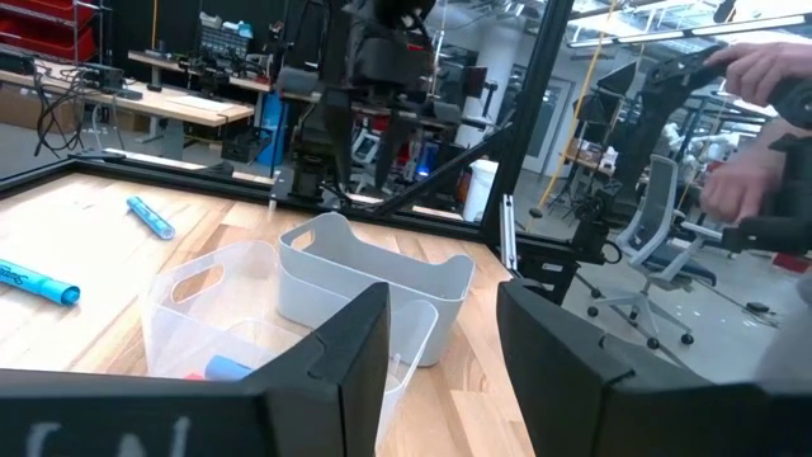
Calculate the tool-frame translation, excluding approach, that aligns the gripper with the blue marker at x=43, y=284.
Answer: 0.335 meters to the left, 0.111 meters down.
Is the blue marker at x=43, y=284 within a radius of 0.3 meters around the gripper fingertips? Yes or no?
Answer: No.
